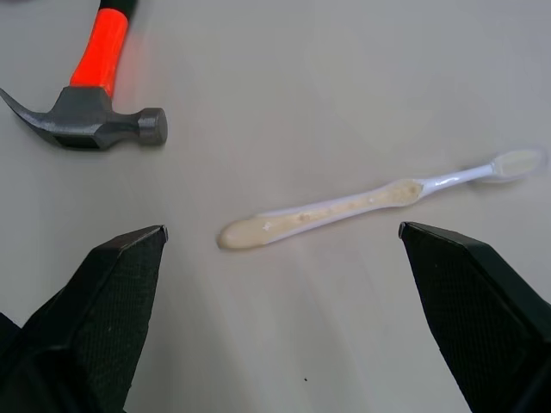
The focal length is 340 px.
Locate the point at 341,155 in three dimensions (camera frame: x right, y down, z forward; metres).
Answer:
(0.043, -0.031, 0.208)

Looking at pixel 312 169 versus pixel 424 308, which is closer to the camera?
pixel 424 308

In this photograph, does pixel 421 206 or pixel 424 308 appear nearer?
pixel 424 308

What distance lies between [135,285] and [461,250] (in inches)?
2.87

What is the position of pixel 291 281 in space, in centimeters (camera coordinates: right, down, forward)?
(1.1, 3.9, 17.6)

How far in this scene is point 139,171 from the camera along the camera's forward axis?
0.643ft

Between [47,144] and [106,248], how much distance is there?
0.548 ft

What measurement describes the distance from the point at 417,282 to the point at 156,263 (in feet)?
0.24

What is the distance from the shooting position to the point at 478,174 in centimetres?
20.1

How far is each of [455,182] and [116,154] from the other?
0.20 m

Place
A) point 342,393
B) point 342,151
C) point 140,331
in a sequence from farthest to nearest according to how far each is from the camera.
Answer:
point 342,151, point 342,393, point 140,331

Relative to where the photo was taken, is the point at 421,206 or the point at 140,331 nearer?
the point at 140,331

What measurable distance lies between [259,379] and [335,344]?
39 millimetres

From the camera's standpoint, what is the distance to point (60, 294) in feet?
0.20

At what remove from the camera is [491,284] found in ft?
0.21

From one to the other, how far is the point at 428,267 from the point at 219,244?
0.12 meters

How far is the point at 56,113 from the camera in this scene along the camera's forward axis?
188 millimetres

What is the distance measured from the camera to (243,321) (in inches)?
6.52

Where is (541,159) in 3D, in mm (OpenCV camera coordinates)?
(169, -29, 210)

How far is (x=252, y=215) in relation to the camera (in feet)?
0.62

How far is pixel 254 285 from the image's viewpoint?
17.4 cm

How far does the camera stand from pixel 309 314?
16.8 cm

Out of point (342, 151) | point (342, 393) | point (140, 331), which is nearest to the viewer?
point (140, 331)
